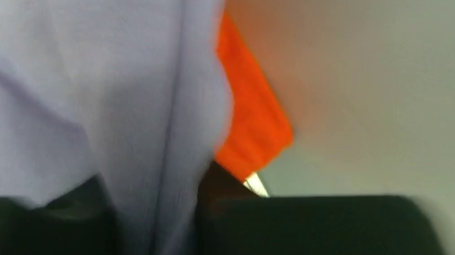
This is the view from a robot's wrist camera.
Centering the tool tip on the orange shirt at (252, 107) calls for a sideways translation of 0.048 metres right.
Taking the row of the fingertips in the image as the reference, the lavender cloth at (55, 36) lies above it.
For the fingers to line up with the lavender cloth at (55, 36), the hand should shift 0.054 metres left.
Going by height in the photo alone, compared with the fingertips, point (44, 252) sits lower.
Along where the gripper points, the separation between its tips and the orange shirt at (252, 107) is 0.046 metres.
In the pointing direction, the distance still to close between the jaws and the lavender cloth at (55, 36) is 0.046 metres.
